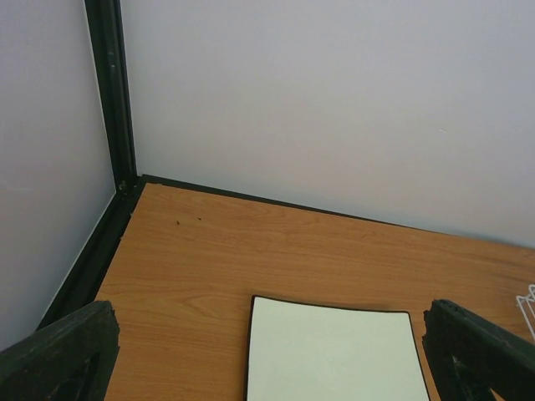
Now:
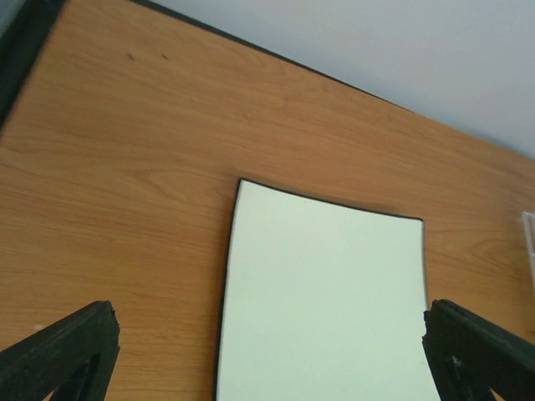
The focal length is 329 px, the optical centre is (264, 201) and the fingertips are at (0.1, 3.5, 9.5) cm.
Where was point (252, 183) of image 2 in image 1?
[263, 298]
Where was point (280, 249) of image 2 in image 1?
[290, 348]
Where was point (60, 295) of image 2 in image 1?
[133, 391]
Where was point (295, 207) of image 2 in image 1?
[299, 313]
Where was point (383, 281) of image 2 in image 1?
[382, 369]
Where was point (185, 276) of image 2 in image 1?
[218, 373]
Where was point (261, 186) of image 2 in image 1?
[270, 300]
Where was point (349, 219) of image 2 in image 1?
[345, 318]
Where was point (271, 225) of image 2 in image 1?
[281, 329]
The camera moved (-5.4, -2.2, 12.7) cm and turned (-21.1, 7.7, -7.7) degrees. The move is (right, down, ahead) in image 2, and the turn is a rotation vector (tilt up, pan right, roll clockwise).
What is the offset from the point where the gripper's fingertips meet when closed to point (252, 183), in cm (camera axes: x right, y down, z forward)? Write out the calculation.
Match in image 1: (263, 298)
Lens distortion: small
With the camera's turn undone = (263, 298) rotated by (21.1, -7.7, 7.7) degrees = (214, 171)
Parallax in x = 214 - 252 = -38 px
Pixels from centre = 214 - 264 = -50 px
Depth = (focal length · move right - pixels from centre · move ahead) / parallax = (329 · (-5.4) - (-50) · 12.7) / (-38) = (-1776.6 - (-635)) / (-38) = -1141.6 / (-38) = 30.0 cm
Right of the camera = (x - centre x) · depth / focal length = (252 - 264) · 30.0 / 329 = -1.1 cm
Down from the camera = (y - centre y) · depth / focal length = (183 - 201) · 30.0 / 329 = -1.6 cm
From the fingertips = (right, down, depth) - fingertips = (-1.1, -1.6, 30.0) - (0.1, 3.5, 9.5) = (-1.2, -5.1, 20.5) cm
Between the fingers? no
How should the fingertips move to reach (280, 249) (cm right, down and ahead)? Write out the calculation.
Match in image 1: (290, 348)
Lens distortion: small
With the camera's turn undone = (290, 348) rotated by (21.1, -7.7, 7.7) degrees = (235, 217)
Parallax in x = 235 - 280 = -45 px
Pixels from centre = 235 - 264 = -29 px
Depth = (focal length · move right - pixels from centre · move ahead) / parallax = (329 · (-5.4) - (-29) · 12.7) / (-45) = (-1776.6 - (-368.3)) / (-45) = -1408.3 / (-45) = 31.3 cm
Right of the camera = (x - centre x) · depth / focal length = (280 - 264) · 31.3 / 329 = 1.5 cm
Down from the camera = (y - centre y) · depth / focal length = (249 - 201) · 31.3 / 329 = 4.6 cm
From the fingertips = (right, down, depth) - fingertips = (1.5, 4.6, 31.3) - (0.1, 3.5, 9.5) = (1.4, 1.1, 21.8) cm
Between the fingers? no
